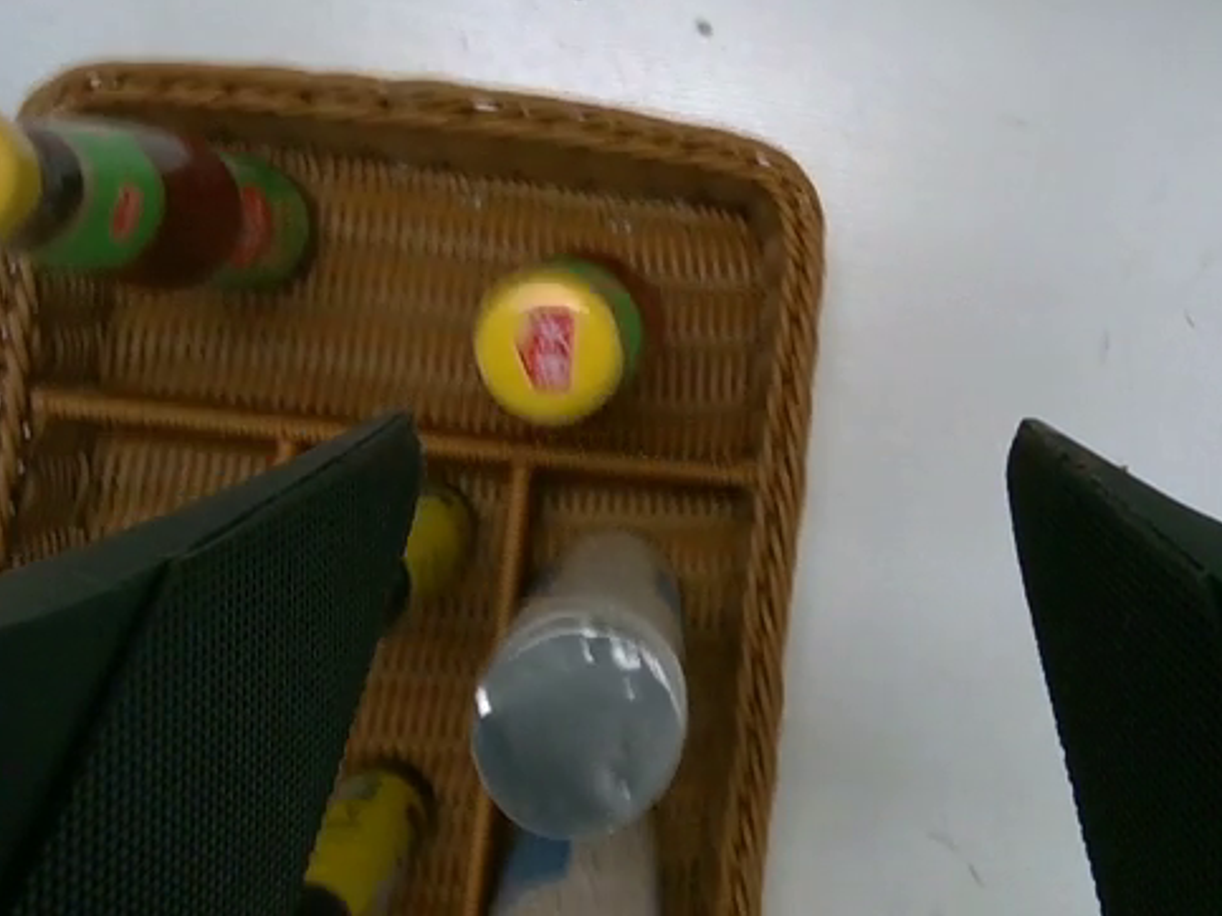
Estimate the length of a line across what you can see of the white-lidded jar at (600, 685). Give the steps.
Actual size ≈ 5.5 cm
Edge pixels: (479, 685), (684, 685)
Size in pixels = 684 − 479 = 205 px
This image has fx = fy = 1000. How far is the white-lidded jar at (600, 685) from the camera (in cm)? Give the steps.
Distance from the camera = focal length × actual size / size in pixels = 1000 × 5.5 / 205 = 26.8 cm
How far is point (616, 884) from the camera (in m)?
0.326
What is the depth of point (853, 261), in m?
0.436
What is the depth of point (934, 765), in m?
0.438
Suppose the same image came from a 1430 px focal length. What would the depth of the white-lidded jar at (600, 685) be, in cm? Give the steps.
Distance from the camera = focal length × actual size / size in pixels = 1430 × 5.5 / 205 = 38.4 cm
